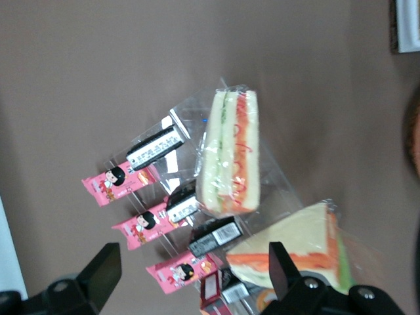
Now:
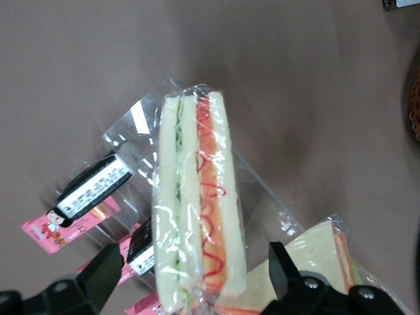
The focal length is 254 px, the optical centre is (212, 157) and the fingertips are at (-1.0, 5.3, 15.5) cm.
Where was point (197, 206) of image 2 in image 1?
[233, 153]
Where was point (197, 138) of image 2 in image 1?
[236, 117]
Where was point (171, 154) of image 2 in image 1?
[219, 123]
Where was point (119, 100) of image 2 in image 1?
[172, 96]
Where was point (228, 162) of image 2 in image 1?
[255, 134]
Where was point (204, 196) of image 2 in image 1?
[237, 150]
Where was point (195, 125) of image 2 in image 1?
[235, 109]
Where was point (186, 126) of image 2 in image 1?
[229, 109]
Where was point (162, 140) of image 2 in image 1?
[212, 115]
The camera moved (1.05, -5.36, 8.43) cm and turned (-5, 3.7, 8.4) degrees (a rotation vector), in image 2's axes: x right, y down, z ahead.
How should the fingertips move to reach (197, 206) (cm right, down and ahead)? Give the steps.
In image 1: (233, 153)
Lens distortion: small
Without the rotation = (233, 153) rotated by (5, -3.7, -8.4) degrees = (214, 129)
Parallax in y = 129 − 206 = -77 px
Pixels from centre = 129 − 157 = -28 px
Depth = (focal length × move down − pixels from centre × move ahead) / parallax = (254 × (-5.36) − (-28) × 8.43) / (-77) = (-1361.44 − (-236.04)) / (-77) = -1125.4 / (-77) = 14.6 cm
Right of the camera = (x − centre x) × depth / focal length = (197 − 212) × 14.6 / 254 = -0.9 cm
Down from the camera = (y − centre y) × depth / focal length = (206 − 157) × 14.6 / 254 = 2.8 cm
Offset = (right, down, depth) − fingertips = (-0.9, 2.8, 14.6) − (-1.0, 5.3, 15.5) = (0.1, -2.5, -0.9) cm
Is that point where the fingertips would close? no
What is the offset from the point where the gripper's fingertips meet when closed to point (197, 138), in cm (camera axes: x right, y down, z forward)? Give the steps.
In image 1: (236, 117)
Lens distortion: small
Without the rotation = (236, 117) rotated by (5, -3.7, -8.4) degrees = (212, 92)
Parallax in y = 92 − 138 = -46 px
Pixels from centre = 92 − 157 = -65 px
Depth = (focal length × move down − pixels from centre × move ahead) / parallax = (254 × (-5.36) − (-65) × 8.43) / (-46) = (-1361.44 − (-547.95)) / (-46) = -813.49 / (-46) = 17.7 cm
Right of the camera = (x − centre x) × depth / focal length = (197 − 212) × 17.7 / 254 = -1.0 cm
Down from the camera = (y − centre y) × depth / focal length = (138 − 157) × 17.7 / 254 = -1.3 cm
Offset = (right, down, depth) − fingertips = (-1.0, -1.3, 17.7) − (-1.0, 5.3, 15.5) = (0.0, -6.6, 2.2) cm
Is that point where the fingertips would close? no
